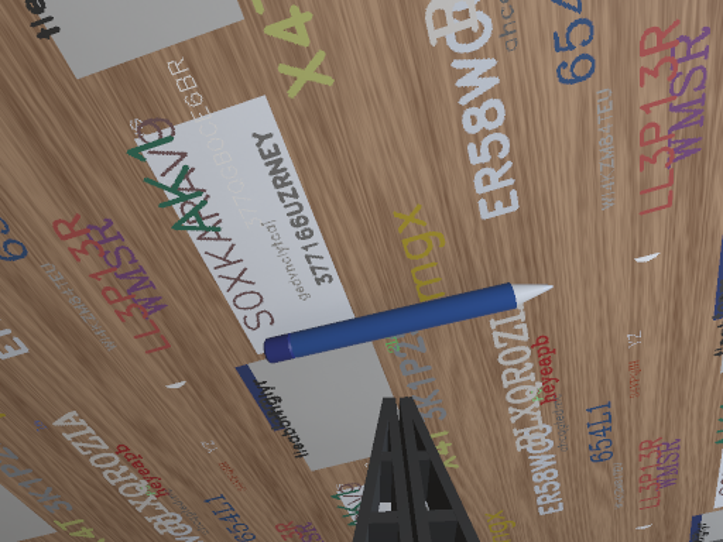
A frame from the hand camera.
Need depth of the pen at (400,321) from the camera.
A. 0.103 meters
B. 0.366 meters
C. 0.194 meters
C.
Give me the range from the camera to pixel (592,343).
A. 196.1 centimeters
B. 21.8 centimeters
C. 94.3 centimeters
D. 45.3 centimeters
B.
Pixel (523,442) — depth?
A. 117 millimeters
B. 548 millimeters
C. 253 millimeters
C.
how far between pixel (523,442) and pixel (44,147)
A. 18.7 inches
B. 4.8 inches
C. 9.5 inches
C.
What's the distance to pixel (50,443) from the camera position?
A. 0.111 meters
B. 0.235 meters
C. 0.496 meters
B.
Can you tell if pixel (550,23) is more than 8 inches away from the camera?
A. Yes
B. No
B.
